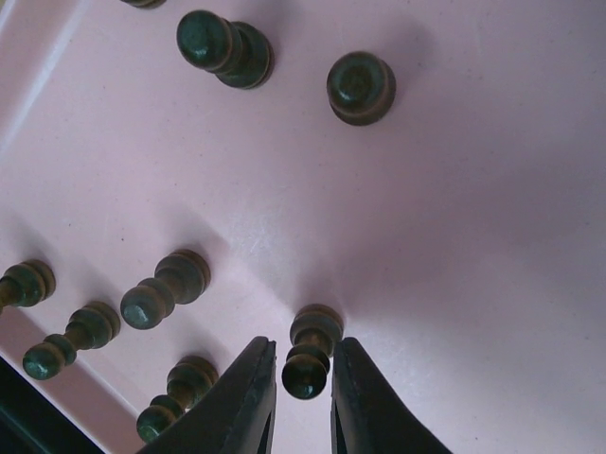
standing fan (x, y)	Not found.
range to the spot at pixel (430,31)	8.5 centimetres.
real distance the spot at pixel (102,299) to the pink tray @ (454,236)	11.5 centimetres.
